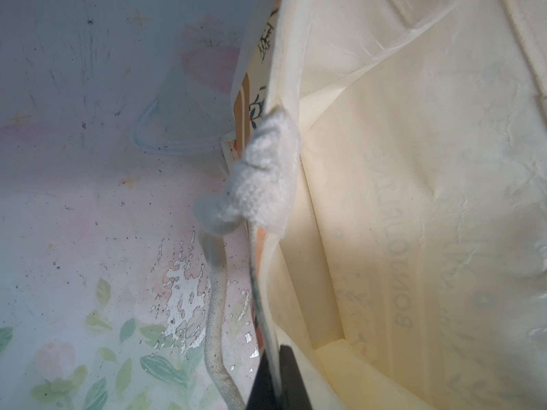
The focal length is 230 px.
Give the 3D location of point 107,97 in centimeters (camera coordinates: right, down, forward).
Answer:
(-21.7, -13.1, 31.2)

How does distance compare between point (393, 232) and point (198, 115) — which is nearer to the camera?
point (393, 232)

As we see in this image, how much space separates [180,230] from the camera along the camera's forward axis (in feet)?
1.033

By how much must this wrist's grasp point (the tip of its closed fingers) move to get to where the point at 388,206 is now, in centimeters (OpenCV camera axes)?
(12.0, -5.4, 14.8)

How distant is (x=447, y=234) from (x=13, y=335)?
0.468 metres

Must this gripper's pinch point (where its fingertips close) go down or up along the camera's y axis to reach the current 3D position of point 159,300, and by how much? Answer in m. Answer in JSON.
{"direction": "down", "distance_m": 0.061}

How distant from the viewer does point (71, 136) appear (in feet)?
0.968

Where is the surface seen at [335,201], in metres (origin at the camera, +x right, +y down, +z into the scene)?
(0.075, -0.002, 0.280)

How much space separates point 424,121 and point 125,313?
0.375 meters

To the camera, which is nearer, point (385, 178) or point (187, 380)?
point (385, 178)

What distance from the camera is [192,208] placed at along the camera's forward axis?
32.2cm

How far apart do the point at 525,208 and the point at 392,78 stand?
0.443ft

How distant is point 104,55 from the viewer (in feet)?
1.045

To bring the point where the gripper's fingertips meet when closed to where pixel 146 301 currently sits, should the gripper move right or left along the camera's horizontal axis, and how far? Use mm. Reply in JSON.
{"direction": "left", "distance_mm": 164}

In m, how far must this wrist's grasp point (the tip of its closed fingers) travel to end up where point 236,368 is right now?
0.273

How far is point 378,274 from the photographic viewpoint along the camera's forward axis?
258 mm

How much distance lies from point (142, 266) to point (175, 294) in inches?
2.15

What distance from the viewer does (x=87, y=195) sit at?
291 millimetres

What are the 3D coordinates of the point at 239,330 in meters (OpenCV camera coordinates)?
(-0.047, 0.166, 0.315)

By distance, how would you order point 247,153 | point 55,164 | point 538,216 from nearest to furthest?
point 247,153, point 538,216, point 55,164

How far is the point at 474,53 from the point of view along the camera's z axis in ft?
0.521

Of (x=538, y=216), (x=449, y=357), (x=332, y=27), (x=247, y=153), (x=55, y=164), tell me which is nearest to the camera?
(x=247, y=153)

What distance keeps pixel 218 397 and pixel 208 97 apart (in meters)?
0.395

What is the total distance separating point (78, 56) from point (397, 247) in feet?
1.467

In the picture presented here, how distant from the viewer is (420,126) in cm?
19.5

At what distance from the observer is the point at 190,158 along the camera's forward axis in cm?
33.1

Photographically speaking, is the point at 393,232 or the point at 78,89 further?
the point at 78,89
